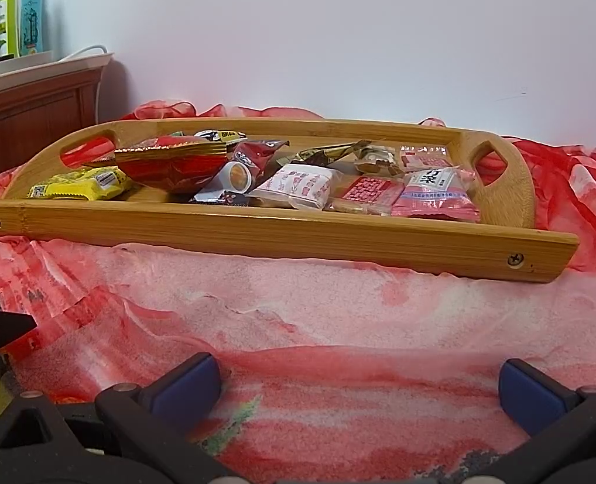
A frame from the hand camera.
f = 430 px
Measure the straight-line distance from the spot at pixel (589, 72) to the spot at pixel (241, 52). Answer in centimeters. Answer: 55.8 cm
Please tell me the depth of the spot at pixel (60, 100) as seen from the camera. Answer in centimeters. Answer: 59.6 cm
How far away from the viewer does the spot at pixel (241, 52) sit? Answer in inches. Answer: 26.5 in
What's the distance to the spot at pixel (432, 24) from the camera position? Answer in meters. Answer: 0.576 m
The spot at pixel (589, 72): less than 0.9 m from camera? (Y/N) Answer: Y
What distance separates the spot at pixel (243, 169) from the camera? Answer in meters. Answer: 0.272 m
